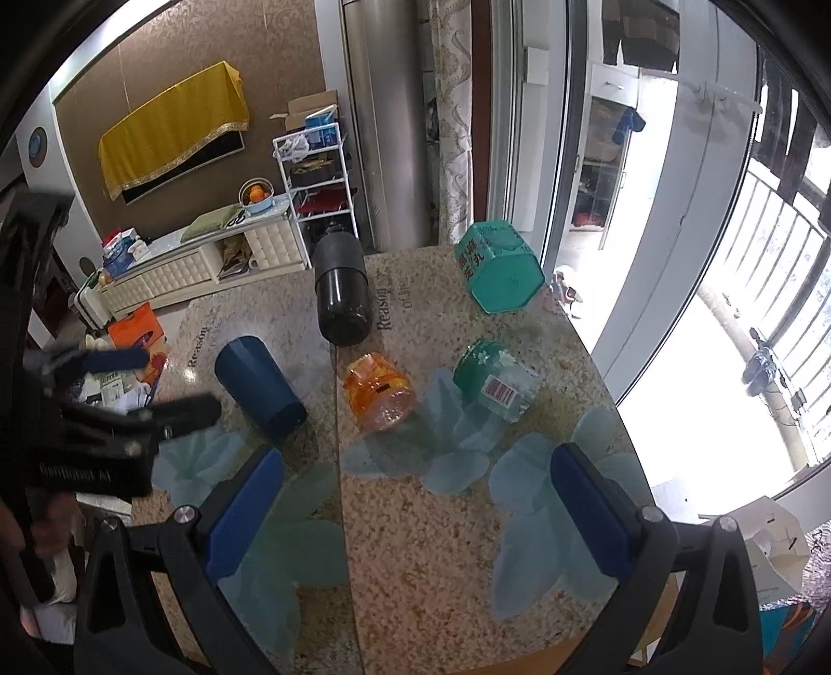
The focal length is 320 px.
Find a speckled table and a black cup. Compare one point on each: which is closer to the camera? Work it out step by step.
Speckled table: pixel (442, 545), depth ≈ 25.9 cm
Black cup: pixel (340, 288), depth ≈ 38.9 cm
Compare the depths: 25.9 < 38.9
Closer to the camera: speckled table
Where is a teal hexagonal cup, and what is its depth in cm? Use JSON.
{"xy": [499, 268], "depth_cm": 37.6}
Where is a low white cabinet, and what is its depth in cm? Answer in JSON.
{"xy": [198, 265], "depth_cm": 157.2}
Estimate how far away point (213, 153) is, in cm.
134.5
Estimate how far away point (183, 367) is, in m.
0.415
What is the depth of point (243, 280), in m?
1.712
